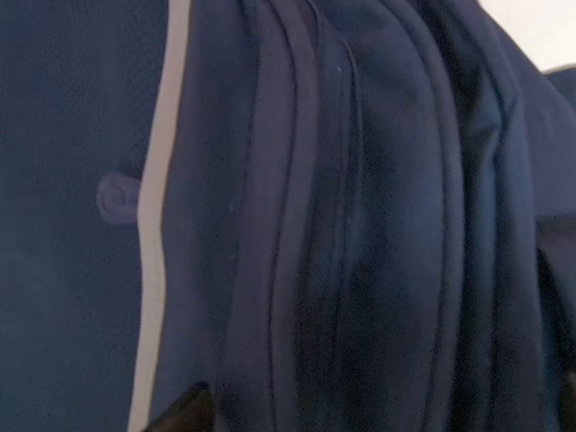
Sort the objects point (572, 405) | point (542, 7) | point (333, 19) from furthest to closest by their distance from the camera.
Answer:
point (542, 7), point (333, 19), point (572, 405)

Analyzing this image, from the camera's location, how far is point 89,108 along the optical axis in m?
0.142

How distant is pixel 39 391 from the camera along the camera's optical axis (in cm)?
16.3

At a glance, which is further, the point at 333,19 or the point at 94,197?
the point at 94,197

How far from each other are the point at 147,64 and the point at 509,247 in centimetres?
12.6

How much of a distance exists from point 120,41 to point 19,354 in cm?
11.7

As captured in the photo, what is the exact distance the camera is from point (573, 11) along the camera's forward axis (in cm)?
13.3

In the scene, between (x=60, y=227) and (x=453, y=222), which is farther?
(x=60, y=227)

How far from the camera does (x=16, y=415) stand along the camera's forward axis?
0.549 ft

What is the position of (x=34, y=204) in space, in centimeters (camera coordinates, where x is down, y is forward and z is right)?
(-0.5, 15.6, -8.9)

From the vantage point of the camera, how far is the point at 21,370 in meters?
0.165

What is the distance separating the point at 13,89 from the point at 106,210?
0.056m

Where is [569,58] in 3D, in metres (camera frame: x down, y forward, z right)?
(-0.068, 0.136, 0.129)

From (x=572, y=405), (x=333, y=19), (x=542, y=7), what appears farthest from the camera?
(x=542, y=7)

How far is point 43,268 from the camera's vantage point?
157mm

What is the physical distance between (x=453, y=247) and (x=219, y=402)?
8.1 centimetres

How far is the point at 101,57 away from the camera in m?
0.137

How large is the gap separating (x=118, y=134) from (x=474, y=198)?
0.119m

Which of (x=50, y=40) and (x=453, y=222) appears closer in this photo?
(x=453, y=222)

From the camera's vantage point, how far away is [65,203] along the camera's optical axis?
5.93 inches

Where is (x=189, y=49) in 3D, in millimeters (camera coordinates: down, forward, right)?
(-49, 121, -29)

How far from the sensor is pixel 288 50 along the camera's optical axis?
10.0 centimetres
